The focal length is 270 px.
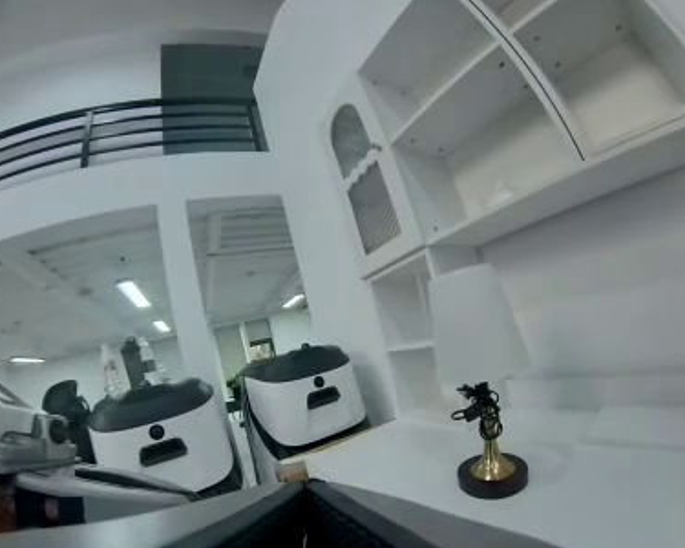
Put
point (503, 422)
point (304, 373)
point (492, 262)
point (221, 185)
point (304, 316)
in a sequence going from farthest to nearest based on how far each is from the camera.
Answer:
1. point (304, 316)
2. point (221, 185)
3. point (304, 373)
4. point (492, 262)
5. point (503, 422)

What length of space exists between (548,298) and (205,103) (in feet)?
9.933

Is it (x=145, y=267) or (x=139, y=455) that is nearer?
(x=139, y=455)

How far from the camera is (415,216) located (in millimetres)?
741

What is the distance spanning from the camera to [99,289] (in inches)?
106.90

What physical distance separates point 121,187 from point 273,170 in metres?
1.198

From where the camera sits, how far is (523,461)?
38.9 cm

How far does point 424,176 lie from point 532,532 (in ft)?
2.813

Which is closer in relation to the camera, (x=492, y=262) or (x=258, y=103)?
(x=492, y=262)

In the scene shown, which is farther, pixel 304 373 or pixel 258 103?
pixel 258 103

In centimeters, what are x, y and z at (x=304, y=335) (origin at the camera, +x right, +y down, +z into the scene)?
(-60.1, 95.7, 425.4)

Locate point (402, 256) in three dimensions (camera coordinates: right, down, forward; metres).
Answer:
(0.170, -0.051, 0.795)

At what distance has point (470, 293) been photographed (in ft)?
1.357

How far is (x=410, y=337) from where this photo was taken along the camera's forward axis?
0.959 metres

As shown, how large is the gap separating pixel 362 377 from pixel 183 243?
4.907 feet

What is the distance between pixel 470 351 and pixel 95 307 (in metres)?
4.154

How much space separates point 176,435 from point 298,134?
1.904 m

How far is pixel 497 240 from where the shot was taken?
814 mm

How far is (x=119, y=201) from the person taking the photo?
1.665 meters

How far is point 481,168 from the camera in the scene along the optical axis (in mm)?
822

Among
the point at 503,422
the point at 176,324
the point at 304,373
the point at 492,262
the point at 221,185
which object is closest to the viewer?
the point at 503,422

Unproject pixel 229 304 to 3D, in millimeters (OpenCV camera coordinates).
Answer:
(-1530, 372, 3542)

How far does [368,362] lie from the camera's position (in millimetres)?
1430
